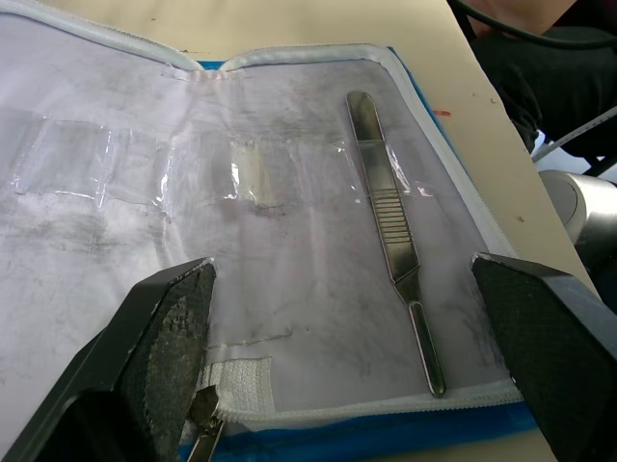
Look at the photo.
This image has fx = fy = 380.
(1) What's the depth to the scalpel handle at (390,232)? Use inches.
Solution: 4.4 inches or so.
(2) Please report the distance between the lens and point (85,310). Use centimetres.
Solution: The camera is 9.0 centimetres from point (85,310).
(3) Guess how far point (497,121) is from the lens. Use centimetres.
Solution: It's roughly 16.2 centimetres from the lens.
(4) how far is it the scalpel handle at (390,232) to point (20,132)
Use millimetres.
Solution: Looks like 125 millimetres.
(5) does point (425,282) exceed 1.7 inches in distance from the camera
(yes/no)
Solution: yes
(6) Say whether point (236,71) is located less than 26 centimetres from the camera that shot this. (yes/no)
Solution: yes
